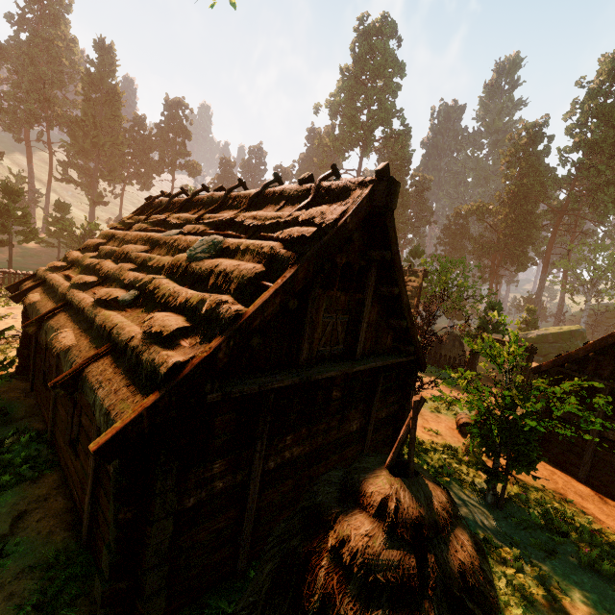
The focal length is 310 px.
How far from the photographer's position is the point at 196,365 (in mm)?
4062

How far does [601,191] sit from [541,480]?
52.9 m

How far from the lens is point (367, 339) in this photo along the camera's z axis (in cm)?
826

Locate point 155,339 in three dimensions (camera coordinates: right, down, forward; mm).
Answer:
(-2368, 501, 4781)

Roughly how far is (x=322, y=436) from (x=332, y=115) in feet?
216

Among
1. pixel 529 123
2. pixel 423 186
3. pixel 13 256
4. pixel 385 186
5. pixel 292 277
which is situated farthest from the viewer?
pixel 423 186

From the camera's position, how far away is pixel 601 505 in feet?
32.1

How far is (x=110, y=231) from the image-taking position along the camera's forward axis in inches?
483

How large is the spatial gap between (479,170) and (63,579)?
97056mm

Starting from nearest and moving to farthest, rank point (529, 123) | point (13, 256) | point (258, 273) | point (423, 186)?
point (258, 273), point (13, 256), point (529, 123), point (423, 186)

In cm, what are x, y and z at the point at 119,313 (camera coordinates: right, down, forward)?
(-373, 12, 611)

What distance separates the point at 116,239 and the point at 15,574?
30.7ft

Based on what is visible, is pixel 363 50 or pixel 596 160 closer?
pixel 596 160

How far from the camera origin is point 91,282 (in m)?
8.66

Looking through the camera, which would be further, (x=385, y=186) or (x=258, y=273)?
(x=385, y=186)

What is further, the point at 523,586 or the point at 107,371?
the point at 523,586

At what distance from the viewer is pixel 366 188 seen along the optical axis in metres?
6.26

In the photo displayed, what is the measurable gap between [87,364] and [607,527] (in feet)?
45.2

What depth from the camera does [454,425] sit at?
46.5 ft

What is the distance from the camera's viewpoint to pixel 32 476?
7148mm

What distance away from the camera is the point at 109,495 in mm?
5066

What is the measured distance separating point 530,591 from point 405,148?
62273 mm

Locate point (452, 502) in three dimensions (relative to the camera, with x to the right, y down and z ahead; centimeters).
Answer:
(161, 217, 343)
